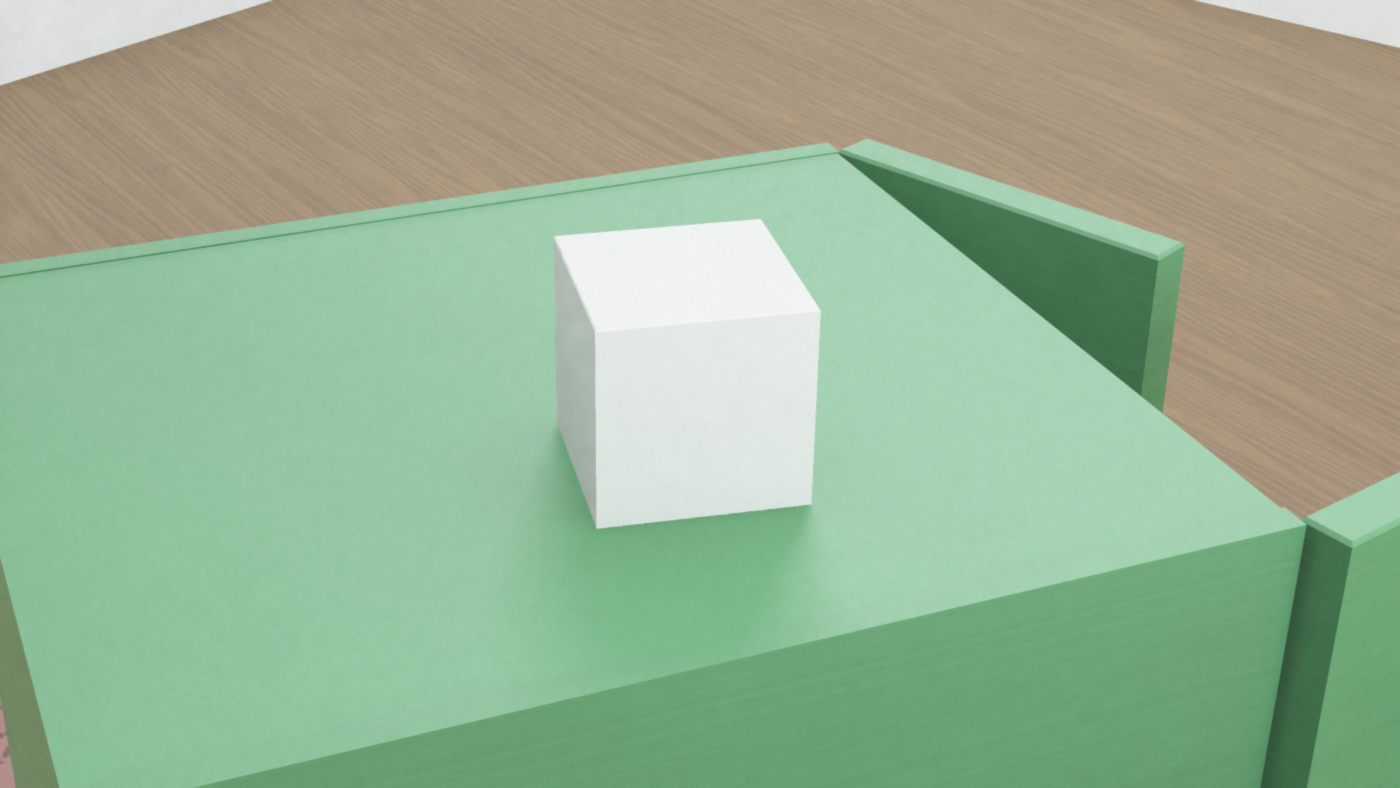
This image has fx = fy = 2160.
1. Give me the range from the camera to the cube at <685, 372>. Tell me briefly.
The scene depth at the cube at <685, 372> is 17.5 in.
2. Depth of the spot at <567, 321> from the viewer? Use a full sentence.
In camera coordinates, the spot at <567, 321> has a depth of 18.4 in.
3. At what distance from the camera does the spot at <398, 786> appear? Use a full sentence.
The spot at <398, 786> appears at a camera distance of 15.6 in.
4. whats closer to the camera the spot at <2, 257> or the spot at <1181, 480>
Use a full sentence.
Of the two, the spot at <2, 257> and the spot at <1181, 480>, the one nearest the camera is the spot at <1181, 480>.
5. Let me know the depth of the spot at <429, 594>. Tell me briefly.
The depth of the spot at <429, 594> is 17.1 in.
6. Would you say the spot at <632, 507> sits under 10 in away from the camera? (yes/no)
no
